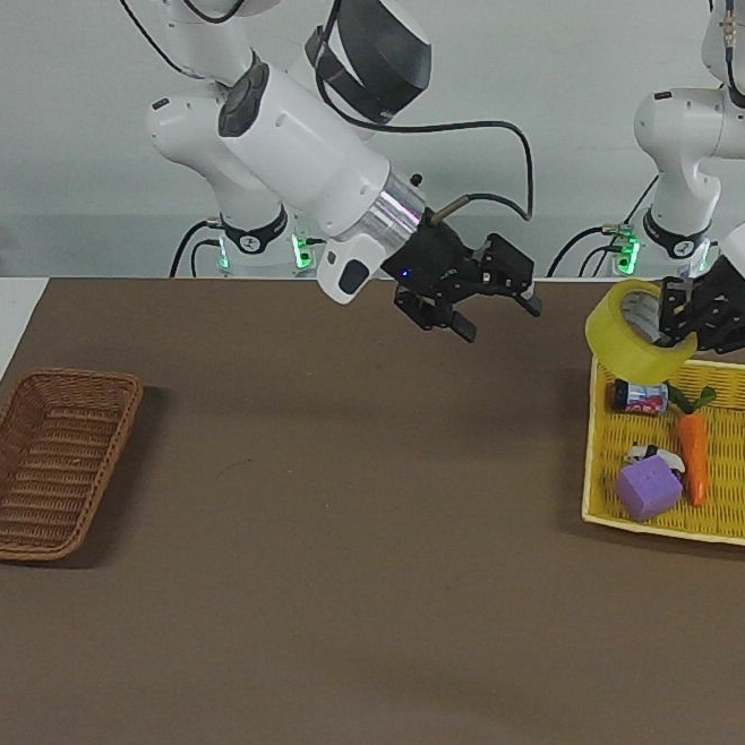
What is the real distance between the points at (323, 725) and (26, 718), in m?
0.346
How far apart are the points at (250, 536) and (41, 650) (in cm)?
27.8
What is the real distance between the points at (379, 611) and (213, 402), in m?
0.434
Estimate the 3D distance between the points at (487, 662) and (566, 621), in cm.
11.5
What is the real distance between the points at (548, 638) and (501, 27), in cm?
128.2
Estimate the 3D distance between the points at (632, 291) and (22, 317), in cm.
101.9
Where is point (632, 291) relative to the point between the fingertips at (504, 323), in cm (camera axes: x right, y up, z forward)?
14.1, 3.5, 0.3
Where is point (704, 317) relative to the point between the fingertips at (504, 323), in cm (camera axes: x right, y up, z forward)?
19.9, -0.1, -5.4
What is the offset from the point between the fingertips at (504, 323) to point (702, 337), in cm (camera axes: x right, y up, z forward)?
21.6, -1.6, -0.1
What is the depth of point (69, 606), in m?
0.888
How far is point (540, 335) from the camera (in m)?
1.173
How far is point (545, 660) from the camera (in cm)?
85.8
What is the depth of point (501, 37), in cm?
152.8
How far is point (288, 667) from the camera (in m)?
0.845
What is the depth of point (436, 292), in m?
0.706
